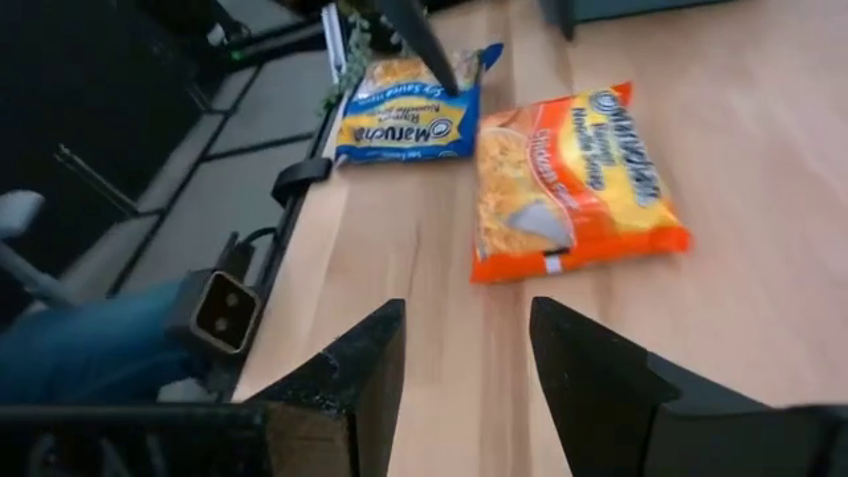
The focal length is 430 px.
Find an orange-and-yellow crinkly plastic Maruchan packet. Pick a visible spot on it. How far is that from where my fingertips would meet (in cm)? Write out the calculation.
Where the fingertips would meet: pixel (467, 314), depth ≈ 10.9 cm
Orange-and-yellow crinkly plastic Maruchan packet: pixel (575, 210), depth ≈ 23.2 cm
Forward = object depth - fingertip depth = 23.2 - 10.9 = 12.3 cm
Right of the fingertips ≈ 7.1 cm
Down from the fingertips ≈ -3.5 cm
Straight-line distance = √(forward² + right² + down²) = √(12.3² + 7.1² + (-3.5)²) = 14.6 cm
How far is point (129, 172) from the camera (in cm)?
215.8
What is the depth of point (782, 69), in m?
0.279
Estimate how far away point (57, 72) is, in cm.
190.7
